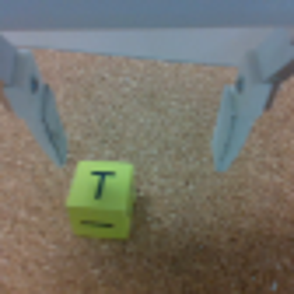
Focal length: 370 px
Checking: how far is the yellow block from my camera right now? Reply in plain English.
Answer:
It's 0.214m away.
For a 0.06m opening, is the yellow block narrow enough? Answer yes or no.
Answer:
Yes.
